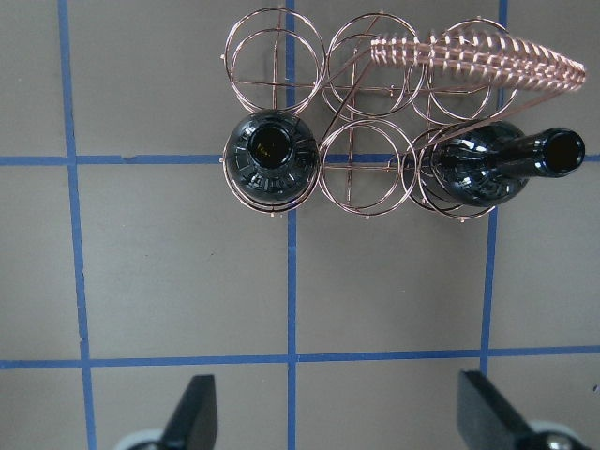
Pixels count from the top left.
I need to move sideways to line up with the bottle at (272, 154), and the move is 2.9 cm to the left.
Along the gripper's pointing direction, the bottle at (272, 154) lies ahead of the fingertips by 8.9 cm.
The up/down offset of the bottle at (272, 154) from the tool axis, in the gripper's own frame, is 9.0 cm up.
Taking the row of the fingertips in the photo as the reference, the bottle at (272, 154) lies above it.
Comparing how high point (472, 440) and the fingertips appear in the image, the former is lower.
